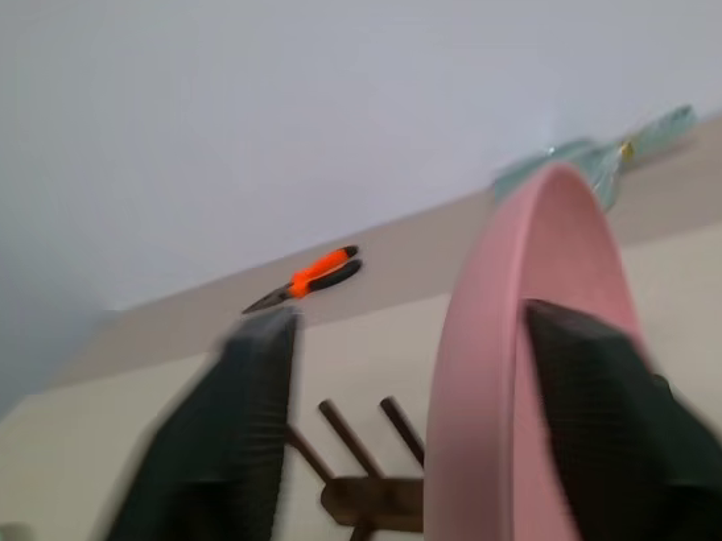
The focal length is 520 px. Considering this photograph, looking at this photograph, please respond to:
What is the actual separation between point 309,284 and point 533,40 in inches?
13.75

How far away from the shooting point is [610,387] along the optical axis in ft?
0.232

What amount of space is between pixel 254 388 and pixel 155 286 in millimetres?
825

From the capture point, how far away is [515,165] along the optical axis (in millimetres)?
580

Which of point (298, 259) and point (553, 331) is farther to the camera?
point (298, 259)

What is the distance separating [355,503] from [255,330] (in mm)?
241

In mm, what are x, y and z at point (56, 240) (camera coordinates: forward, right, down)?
(828, -487, -47)

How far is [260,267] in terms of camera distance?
75.6 cm

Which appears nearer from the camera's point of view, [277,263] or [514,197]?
[514,197]

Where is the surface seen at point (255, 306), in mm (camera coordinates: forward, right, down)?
(641, -130, 45)

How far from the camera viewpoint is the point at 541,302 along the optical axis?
9.6 centimetres

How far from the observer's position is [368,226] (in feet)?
2.242

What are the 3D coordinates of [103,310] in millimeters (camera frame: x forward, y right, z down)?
(886, -440, 69)

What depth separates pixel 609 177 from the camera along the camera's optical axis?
475mm

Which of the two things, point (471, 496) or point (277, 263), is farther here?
point (277, 263)

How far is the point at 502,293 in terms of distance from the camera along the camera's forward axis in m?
0.098

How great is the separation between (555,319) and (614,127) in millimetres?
541

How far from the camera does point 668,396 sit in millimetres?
69

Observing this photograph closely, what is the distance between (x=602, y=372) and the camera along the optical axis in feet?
0.238

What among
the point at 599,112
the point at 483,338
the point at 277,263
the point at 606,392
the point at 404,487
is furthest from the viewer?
the point at 277,263

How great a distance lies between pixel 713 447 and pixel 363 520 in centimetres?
25.7

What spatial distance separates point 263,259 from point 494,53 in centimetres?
40.7

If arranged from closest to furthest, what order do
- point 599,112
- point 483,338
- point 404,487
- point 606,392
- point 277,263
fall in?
point 606,392
point 483,338
point 404,487
point 599,112
point 277,263
